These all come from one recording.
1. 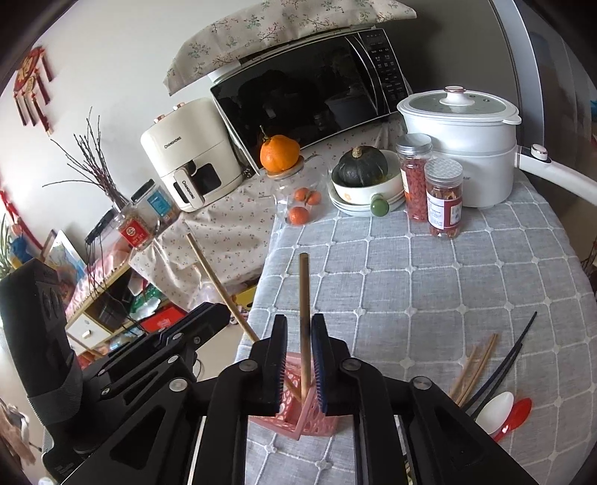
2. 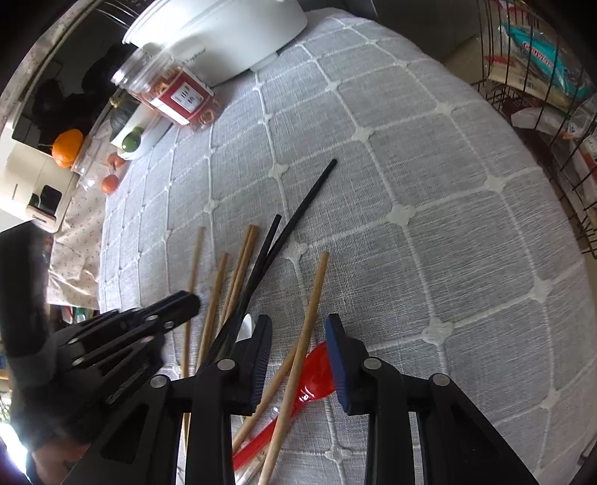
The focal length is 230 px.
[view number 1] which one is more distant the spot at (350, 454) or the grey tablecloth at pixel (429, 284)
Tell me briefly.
Looks like the grey tablecloth at pixel (429, 284).
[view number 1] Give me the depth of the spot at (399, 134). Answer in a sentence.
It's 0.538 m away.
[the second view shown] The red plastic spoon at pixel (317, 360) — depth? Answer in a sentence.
It's roughly 0.120 m from the lens.
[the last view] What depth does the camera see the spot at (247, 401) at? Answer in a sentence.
It's about 0.066 m away.
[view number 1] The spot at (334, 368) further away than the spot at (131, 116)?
No.
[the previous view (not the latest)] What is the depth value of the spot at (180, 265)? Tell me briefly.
Roughly 0.650 m from the viewpoint.
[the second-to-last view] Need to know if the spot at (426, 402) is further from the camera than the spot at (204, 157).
No.
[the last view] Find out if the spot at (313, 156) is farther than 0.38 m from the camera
No.
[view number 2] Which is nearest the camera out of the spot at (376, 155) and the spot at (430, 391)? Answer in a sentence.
Pretty sure it's the spot at (430, 391).
